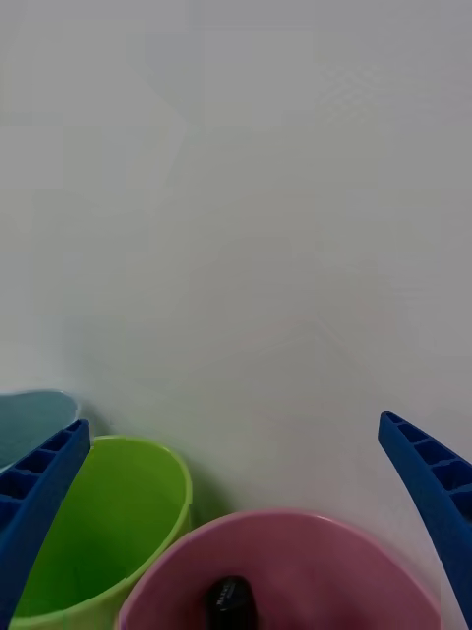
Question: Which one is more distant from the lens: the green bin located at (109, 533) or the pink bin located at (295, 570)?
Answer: The green bin

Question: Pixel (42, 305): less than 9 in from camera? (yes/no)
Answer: No

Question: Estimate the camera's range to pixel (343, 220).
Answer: 7.9 in

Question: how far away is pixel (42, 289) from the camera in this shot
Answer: 17.7 in

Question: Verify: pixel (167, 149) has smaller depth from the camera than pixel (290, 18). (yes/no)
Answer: No

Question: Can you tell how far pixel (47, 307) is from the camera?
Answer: 17.9 in

